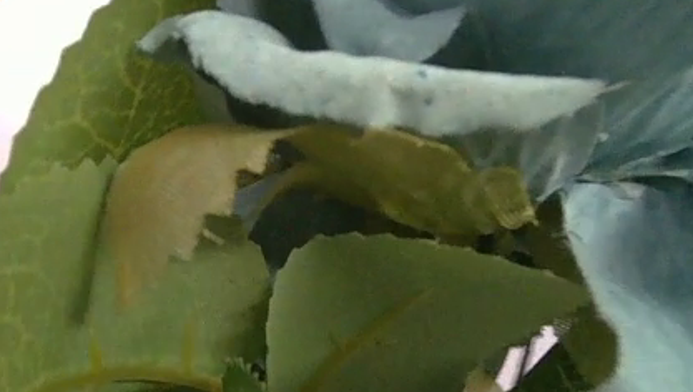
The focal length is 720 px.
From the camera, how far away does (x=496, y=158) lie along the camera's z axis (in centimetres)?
7.6

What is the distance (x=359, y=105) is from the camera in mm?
72

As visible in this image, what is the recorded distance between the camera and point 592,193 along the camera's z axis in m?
0.084

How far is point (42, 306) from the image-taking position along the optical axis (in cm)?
6.6

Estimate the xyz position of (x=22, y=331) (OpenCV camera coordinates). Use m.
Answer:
(-0.031, 0.013, 0.065)

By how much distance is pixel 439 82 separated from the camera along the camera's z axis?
7.2cm

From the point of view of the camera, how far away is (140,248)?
0.231 feet

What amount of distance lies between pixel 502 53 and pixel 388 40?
1.3 cm

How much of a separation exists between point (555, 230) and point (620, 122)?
0.013 m

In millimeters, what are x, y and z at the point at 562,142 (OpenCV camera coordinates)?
(21, -5, 76)

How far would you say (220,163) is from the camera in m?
0.073

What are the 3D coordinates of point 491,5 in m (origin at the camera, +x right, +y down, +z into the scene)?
(0.015, -0.020, 0.078)

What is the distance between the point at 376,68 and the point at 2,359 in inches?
1.79

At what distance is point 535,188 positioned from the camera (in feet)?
0.259

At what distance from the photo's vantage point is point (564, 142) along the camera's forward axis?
0.248 feet

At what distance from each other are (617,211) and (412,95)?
0.101 feet
